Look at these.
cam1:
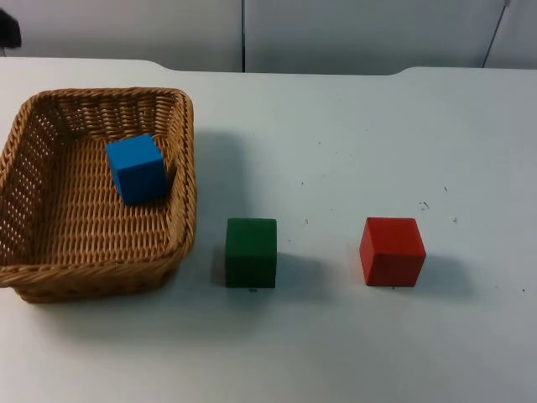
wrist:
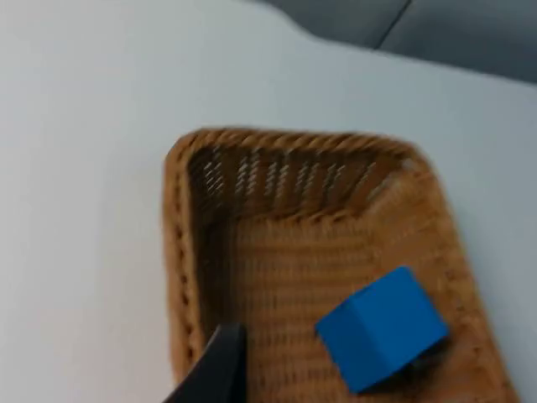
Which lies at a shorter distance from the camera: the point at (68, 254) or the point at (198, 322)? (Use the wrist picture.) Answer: The point at (198, 322).
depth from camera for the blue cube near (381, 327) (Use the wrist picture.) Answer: 0.307 metres.
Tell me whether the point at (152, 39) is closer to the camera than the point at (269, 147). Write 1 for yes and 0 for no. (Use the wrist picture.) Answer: 0
